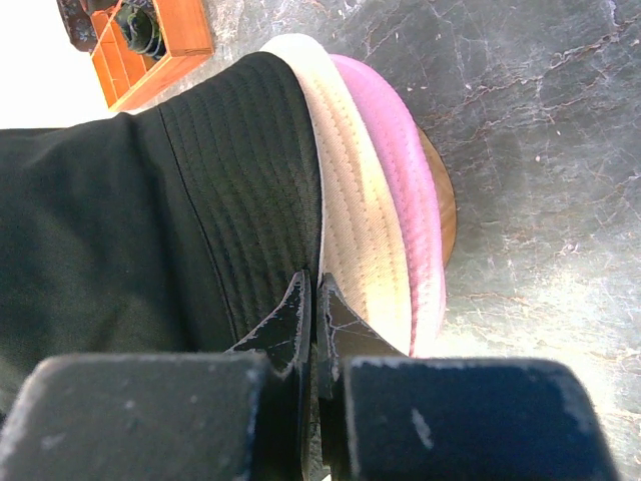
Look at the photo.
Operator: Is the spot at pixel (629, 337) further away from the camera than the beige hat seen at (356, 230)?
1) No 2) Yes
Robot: 2) Yes
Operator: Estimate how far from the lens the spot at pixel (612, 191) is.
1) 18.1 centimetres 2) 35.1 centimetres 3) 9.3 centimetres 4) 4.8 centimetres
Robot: 1) 18.1 centimetres
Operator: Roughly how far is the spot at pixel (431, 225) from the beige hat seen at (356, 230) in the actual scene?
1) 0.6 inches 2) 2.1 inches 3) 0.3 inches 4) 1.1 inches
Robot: 4) 1.1 inches
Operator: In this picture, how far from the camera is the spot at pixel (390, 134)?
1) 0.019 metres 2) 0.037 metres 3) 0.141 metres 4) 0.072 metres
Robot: 3) 0.141 metres
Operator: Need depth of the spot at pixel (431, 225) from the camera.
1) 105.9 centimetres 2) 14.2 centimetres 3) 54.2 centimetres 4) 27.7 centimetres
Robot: 2) 14.2 centimetres
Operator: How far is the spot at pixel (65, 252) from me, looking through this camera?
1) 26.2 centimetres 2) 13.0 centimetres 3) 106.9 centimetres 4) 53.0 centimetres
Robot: 2) 13.0 centimetres
